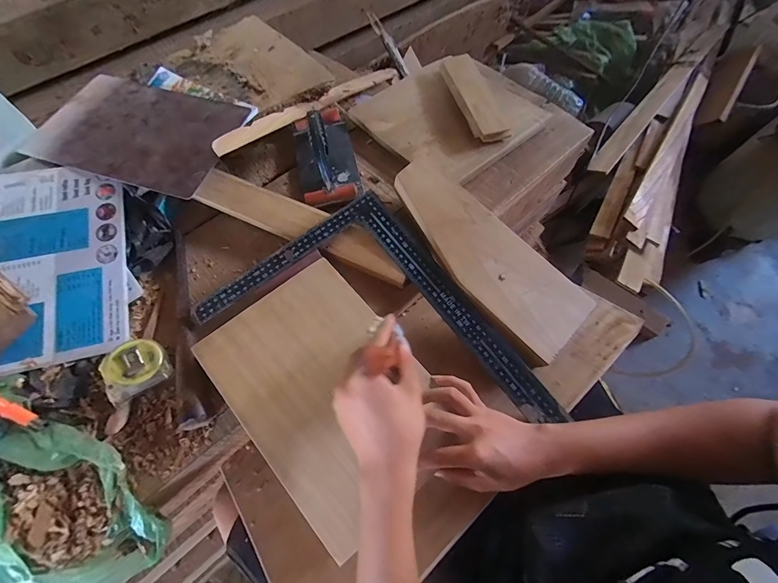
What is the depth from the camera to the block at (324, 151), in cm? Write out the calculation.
Edges: (315, 110), (335, 204)
Actual span across the view ≈ 15.5 cm
Apparent span = √((335 - 315)² + (204 - 110)²) = 96 px
Focal length ≈ 340 px
Distance from the camera = focal length · actual span / apparent span = 340 · 15.5 / 96 = 54.9 cm
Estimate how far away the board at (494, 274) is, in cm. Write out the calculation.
Edges: (394, 178), (574, 333)
Actual span across the view ≈ 32.2 cm
Apparent span = √((574 - 394)² + (333 - 178)²) = 238 px
Distance from the camera = focal length · actual span / apparent span = 340 · 32.2 / 238 = 46.0 cm
